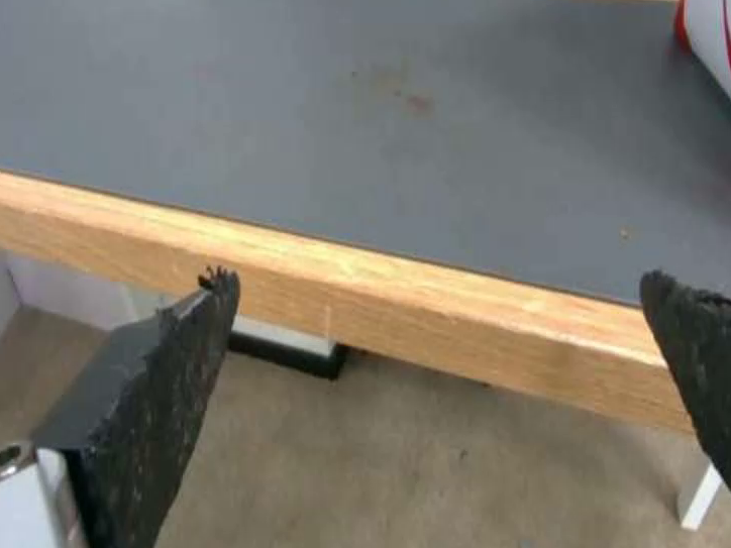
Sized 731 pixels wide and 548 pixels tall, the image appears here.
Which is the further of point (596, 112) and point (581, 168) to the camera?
point (596, 112)

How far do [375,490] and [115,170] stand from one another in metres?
0.897

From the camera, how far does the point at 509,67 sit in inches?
13.06

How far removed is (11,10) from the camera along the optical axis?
1.528 feet

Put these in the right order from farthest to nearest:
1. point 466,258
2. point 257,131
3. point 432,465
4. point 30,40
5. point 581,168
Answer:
point 432,465, point 30,40, point 257,131, point 581,168, point 466,258

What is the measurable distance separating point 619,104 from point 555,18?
153mm

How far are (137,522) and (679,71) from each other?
36.7 cm

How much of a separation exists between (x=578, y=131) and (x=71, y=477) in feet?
0.844

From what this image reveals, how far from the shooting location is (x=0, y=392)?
1.282 metres

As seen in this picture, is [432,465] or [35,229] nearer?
[35,229]

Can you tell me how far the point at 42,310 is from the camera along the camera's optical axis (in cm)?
148.2

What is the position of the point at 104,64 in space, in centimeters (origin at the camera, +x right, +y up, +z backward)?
(-18.3, 11.1, -36.2)

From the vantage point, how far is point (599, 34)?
1.229 ft

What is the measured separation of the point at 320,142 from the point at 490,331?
0.133 meters

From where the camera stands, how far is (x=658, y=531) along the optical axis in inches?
37.10

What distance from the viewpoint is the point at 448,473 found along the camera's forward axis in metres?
1.065

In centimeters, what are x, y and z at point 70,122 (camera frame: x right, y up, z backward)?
(-16.9, 6.5, -29.6)

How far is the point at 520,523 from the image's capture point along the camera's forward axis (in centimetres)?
97.9

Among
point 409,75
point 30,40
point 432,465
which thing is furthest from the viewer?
point 432,465

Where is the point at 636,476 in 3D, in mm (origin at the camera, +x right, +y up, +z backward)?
(596, -335, -1026)

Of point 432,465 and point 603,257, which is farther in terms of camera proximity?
point 432,465

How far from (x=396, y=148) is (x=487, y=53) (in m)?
0.139

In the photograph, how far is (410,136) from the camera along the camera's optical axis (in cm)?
26.5
